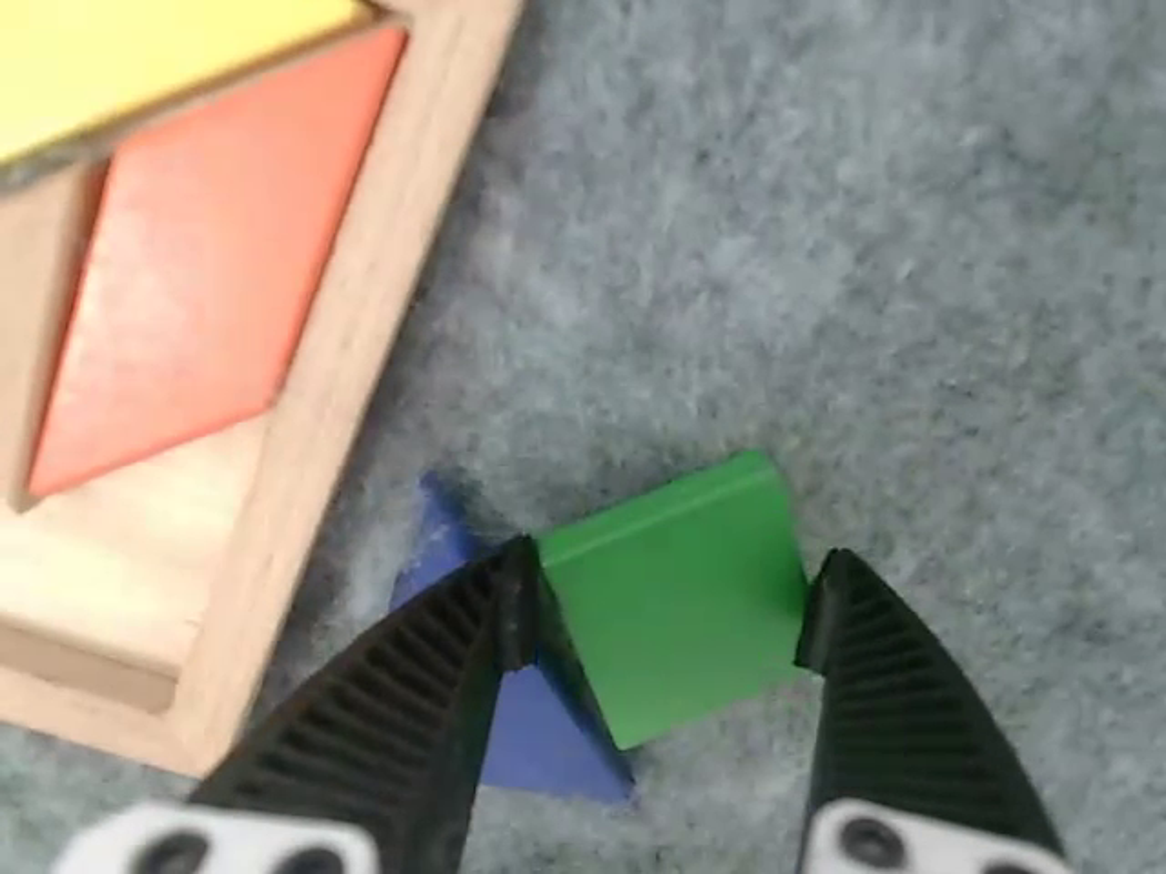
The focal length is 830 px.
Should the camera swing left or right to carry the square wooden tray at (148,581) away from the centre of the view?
right
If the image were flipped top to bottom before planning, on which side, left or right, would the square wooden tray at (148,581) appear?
left
